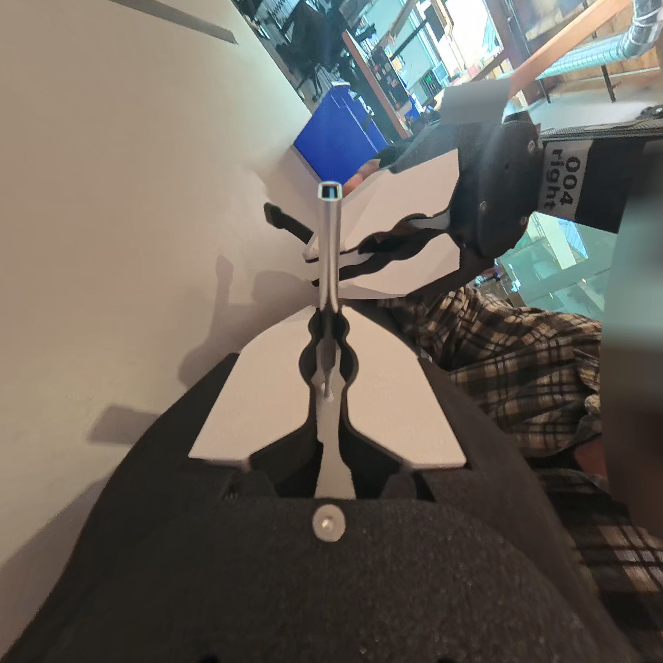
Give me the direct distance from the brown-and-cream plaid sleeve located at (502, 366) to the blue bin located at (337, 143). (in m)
Looks like 0.435 m.
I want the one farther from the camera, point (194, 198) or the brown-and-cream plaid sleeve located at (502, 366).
The brown-and-cream plaid sleeve located at (502, 366) is further.
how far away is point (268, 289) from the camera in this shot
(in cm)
26.6 cm from the camera.
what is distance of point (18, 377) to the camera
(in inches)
4.7 in.
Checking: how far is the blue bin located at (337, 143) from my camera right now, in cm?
Its depth is about 45.3 cm.
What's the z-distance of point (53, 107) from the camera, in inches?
I'd say 7.2 in.
